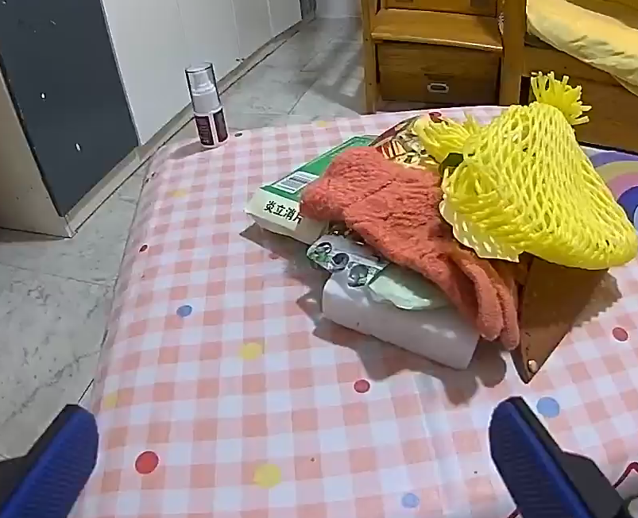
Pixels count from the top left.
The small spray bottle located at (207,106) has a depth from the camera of 20.3 inches.
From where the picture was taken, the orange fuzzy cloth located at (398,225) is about 12.1 inches away.
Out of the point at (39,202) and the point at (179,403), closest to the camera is the point at (179,403).
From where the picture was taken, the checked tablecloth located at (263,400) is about 11.1 inches away.
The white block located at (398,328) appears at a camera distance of 11.4 inches.
